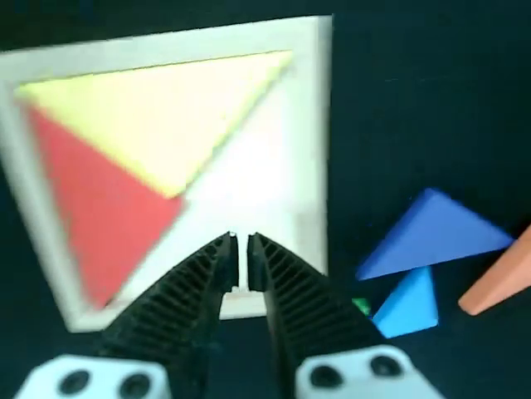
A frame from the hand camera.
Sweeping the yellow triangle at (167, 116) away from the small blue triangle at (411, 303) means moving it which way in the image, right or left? left
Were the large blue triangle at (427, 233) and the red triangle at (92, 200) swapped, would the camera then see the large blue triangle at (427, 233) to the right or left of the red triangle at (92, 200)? left
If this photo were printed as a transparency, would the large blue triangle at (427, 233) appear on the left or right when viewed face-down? left
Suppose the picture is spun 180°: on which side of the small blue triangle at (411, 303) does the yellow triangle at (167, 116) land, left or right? right
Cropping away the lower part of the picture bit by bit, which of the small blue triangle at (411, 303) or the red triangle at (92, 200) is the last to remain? the red triangle
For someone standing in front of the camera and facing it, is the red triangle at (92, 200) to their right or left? right
